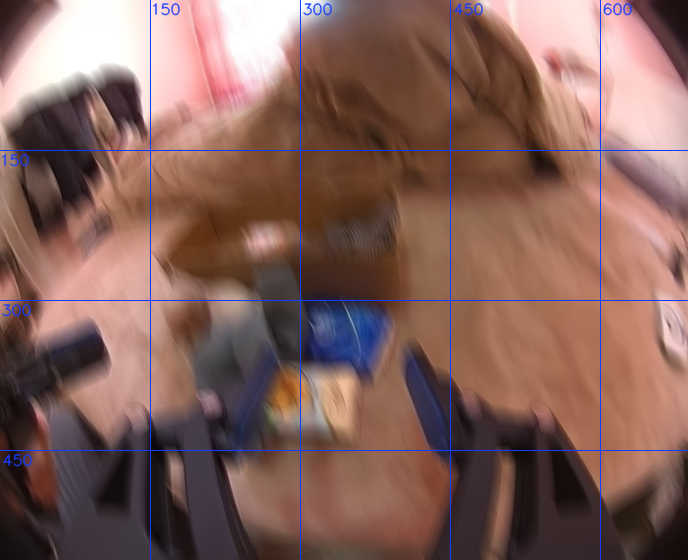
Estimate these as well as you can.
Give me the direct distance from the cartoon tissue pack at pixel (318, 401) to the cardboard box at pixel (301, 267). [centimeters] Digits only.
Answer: 10.4
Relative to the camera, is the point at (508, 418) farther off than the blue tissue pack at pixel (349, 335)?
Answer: No
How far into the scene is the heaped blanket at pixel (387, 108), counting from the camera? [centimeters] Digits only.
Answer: 31.8
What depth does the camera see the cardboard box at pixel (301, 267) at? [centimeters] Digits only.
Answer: 21.2
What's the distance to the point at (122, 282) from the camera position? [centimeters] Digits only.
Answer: 35.1
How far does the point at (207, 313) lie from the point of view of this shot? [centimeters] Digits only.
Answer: 22.4
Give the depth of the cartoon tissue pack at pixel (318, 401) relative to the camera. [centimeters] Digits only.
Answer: 16.3
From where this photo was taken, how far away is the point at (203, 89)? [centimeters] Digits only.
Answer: 210.6
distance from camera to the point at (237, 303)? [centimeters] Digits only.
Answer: 22.6
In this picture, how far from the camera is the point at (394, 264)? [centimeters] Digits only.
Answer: 20.1
